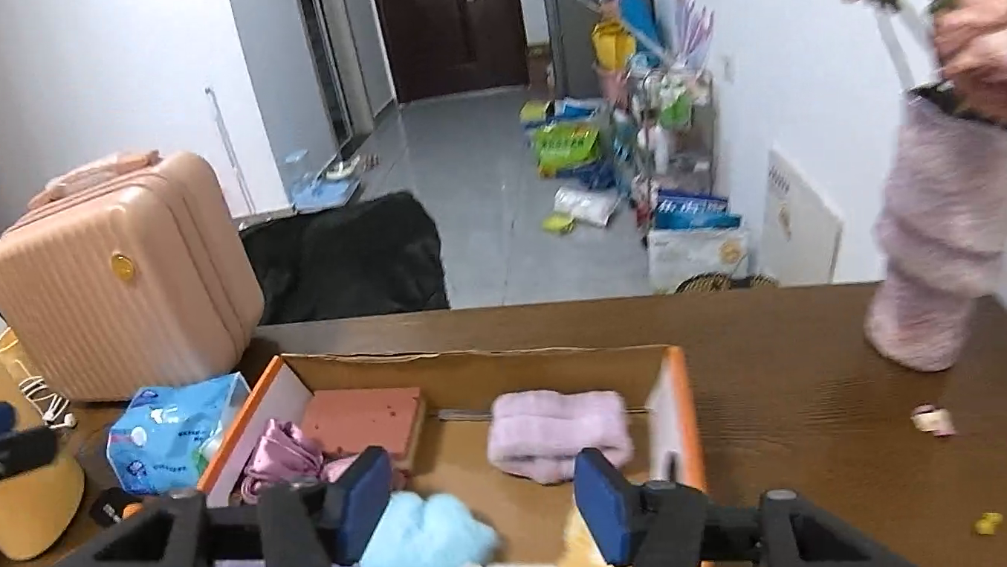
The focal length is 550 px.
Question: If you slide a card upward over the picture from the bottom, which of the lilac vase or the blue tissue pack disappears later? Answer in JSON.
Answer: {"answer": "the lilac vase"}

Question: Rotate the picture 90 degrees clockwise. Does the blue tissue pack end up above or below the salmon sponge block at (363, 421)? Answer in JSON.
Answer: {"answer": "above"}

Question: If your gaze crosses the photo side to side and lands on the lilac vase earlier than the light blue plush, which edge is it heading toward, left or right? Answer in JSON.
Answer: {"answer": "left"}

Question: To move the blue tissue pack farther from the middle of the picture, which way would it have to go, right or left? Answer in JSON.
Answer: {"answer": "left"}

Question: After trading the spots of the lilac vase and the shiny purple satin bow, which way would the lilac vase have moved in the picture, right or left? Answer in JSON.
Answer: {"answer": "left"}

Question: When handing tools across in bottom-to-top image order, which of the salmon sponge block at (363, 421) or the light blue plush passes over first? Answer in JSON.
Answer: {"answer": "the light blue plush"}

